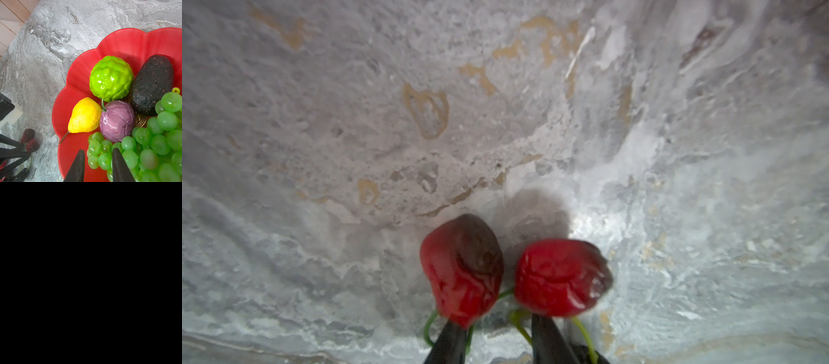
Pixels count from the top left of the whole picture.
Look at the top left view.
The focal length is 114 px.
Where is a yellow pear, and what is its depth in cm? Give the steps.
Location: (84, 116)
Edges: (70, 118), (96, 128)
Size in pixels = sqrt((96 - 70)^2 + (128 - 118)^2) = 28 px
Actual size ≈ 4.4 cm
Distance = focal length * actual size / size in pixels = 114 * 4.4 / 28 = 17.9 cm
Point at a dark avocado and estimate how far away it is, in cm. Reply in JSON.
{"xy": [153, 85], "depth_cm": 14.6}
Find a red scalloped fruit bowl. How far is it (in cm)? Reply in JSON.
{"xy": [135, 36], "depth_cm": 19.2}
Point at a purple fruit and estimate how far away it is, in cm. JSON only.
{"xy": [116, 120], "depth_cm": 15.2}
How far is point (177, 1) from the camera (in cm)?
23.4
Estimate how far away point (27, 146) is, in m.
0.25
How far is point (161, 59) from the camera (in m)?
0.16
